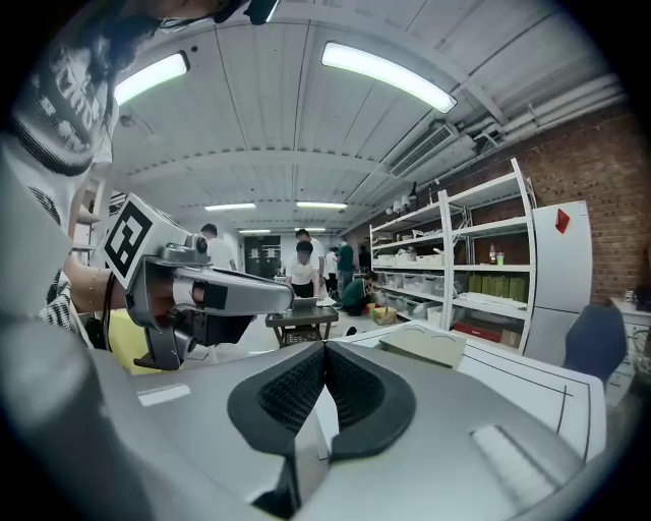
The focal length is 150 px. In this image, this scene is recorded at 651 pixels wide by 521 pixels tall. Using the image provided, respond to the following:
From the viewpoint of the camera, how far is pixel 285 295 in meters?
0.139

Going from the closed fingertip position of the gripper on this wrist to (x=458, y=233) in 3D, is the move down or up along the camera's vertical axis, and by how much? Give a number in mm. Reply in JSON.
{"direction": "up", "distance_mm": 395}

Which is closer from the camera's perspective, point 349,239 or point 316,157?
point 316,157

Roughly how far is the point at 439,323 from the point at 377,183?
3.072m

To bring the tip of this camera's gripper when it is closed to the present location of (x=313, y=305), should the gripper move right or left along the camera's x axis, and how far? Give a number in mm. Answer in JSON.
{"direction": "left", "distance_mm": 106}

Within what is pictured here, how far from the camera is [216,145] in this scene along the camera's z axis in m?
1.660

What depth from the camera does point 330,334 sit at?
2249 mm

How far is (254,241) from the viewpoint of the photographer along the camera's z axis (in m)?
5.268

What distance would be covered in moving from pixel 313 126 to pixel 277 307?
238.0 cm

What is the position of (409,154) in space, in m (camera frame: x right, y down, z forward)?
(1.273, -1.631, 1.859)

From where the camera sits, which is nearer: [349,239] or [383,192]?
[383,192]

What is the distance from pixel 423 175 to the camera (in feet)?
7.291

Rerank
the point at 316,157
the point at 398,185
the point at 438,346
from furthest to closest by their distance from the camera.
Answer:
the point at 398,185 → the point at 316,157 → the point at 438,346

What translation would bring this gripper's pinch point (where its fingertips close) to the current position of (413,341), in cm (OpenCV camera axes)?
(29.8, 20.7, 32.4)

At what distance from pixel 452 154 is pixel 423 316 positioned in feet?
7.940

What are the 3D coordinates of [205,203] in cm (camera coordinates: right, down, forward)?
(-321.3, -160.5, 338.9)

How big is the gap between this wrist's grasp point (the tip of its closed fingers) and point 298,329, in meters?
1.820

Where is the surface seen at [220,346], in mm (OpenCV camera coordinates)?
(-1423, 1146, 1696)

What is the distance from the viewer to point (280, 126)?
5.211 feet

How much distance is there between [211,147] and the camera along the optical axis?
1662 millimetres

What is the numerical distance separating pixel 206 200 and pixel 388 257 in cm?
461.6

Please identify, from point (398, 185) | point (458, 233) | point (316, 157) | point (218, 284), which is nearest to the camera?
point (218, 284)

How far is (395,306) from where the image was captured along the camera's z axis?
102.62 inches

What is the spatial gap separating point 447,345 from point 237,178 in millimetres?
3693

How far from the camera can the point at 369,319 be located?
2.772 meters

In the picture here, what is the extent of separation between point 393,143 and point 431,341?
2679mm

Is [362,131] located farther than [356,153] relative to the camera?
No
